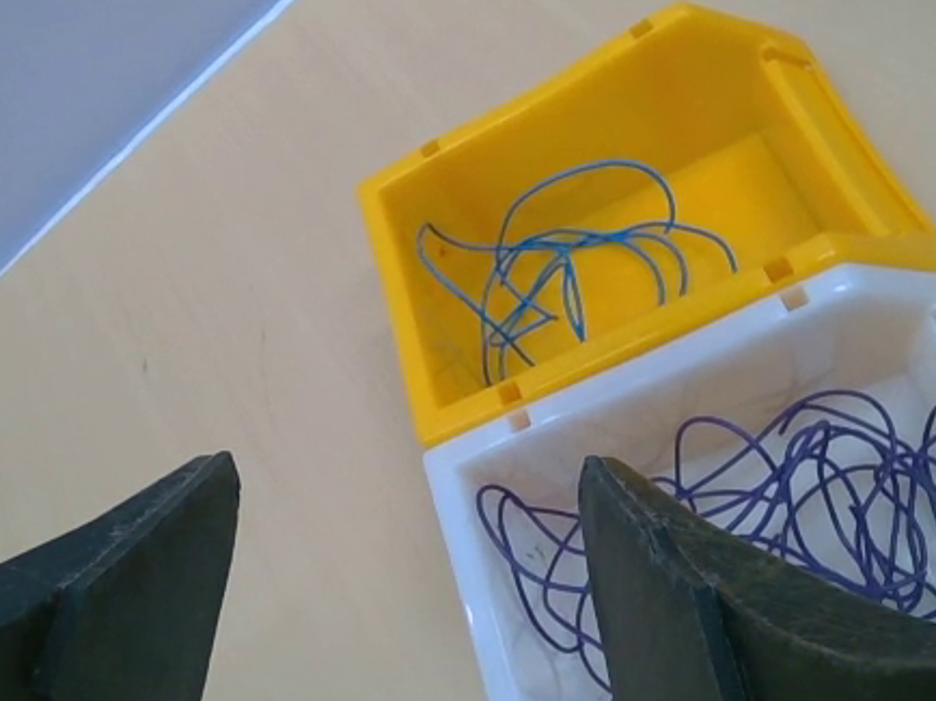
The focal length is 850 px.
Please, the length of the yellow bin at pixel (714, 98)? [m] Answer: about 0.178 metres
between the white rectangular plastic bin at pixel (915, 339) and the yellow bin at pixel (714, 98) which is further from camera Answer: the yellow bin
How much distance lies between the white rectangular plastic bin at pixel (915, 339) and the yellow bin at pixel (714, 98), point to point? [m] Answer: about 0.124 metres
